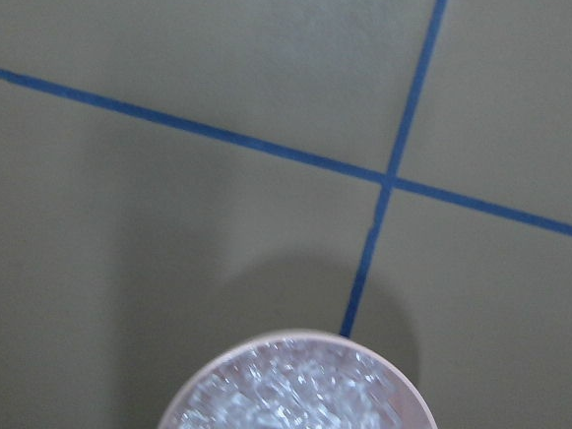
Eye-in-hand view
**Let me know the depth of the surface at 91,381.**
~39.1 cm.

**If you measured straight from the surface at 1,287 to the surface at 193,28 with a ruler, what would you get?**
~27.0 cm.

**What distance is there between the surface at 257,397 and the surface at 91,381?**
~15.3 cm.

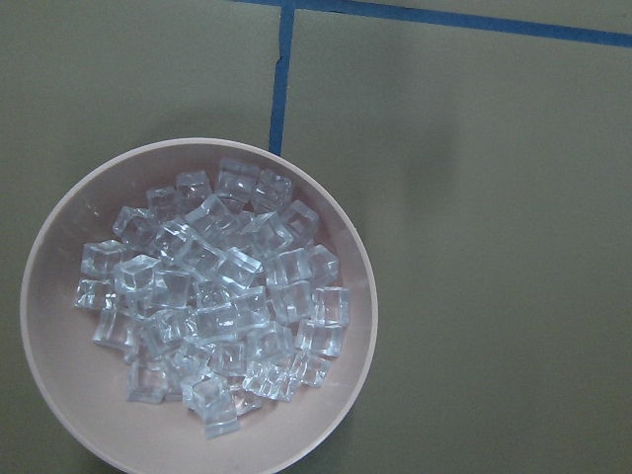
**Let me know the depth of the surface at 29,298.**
~25.9 cm.

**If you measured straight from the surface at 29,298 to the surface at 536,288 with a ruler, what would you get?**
~35.5 cm.

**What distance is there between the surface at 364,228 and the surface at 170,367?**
~17.2 cm.

